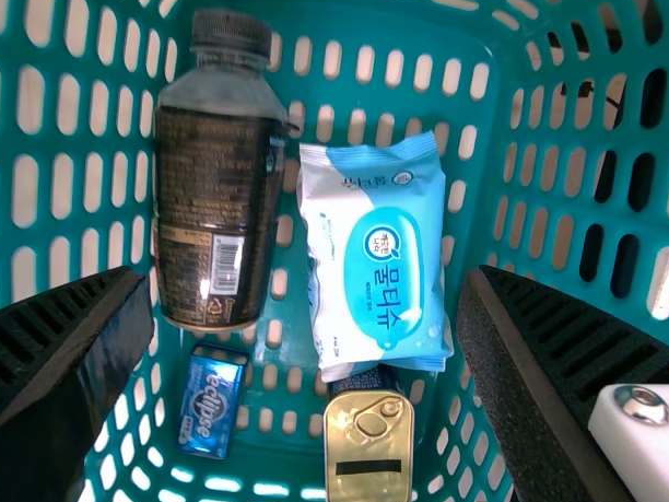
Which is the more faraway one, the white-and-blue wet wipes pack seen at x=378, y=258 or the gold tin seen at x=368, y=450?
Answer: The gold tin
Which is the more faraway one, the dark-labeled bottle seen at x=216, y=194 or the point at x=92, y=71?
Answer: The dark-labeled bottle seen at x=216, y=194
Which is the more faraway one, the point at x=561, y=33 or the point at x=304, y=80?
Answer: The point at x=304, y=80
